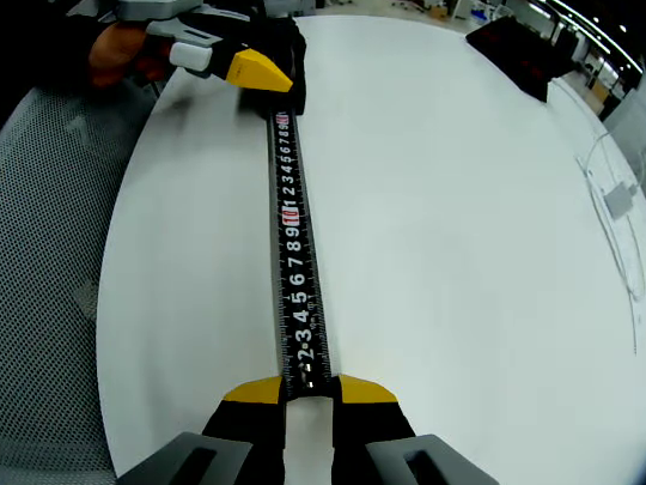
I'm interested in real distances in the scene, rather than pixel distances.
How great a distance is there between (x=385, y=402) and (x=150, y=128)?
0.324 metres

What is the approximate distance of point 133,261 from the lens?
15.2cm

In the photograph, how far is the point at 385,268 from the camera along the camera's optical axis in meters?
0.151

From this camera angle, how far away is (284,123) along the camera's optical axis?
18.5 centimetres

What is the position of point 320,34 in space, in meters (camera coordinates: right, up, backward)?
(0.001, 0.339, -0.309)

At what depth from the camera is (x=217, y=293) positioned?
0.144 meters

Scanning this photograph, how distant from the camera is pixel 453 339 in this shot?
13.3 centimetres

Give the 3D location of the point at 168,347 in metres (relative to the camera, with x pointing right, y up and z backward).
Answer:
(-0.097, -0.066, -0.128)

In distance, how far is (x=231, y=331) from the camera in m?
0.135

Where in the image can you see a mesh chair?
[10,304]

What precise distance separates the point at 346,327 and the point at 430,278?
0.061 meters

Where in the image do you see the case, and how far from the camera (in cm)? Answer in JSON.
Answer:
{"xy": [282, 67], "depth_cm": 17.2}

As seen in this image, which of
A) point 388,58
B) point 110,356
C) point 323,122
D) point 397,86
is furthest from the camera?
point 388,58

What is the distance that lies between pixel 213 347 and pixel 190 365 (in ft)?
0.065

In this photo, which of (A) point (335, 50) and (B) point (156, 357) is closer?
(B) point (156, 357)

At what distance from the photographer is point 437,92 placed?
23.6 cm

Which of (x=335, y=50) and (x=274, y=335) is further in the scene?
(x=335, y=50)

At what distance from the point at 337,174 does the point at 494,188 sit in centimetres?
13.9

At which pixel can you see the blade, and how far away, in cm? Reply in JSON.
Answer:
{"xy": [293, 246], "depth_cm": 13.1}

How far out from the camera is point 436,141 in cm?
19.9
